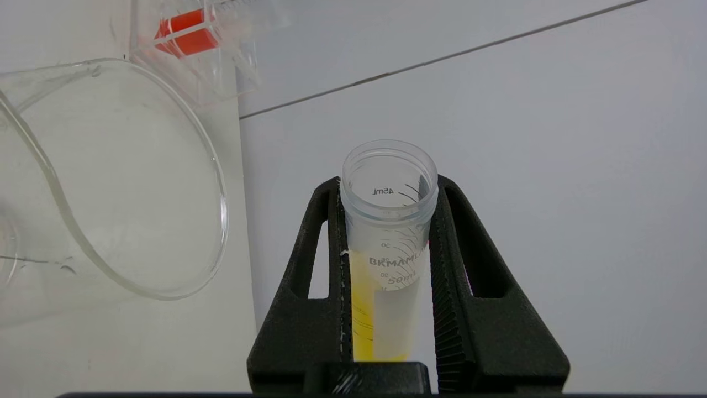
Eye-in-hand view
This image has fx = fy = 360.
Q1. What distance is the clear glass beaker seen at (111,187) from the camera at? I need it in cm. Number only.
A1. 22.9

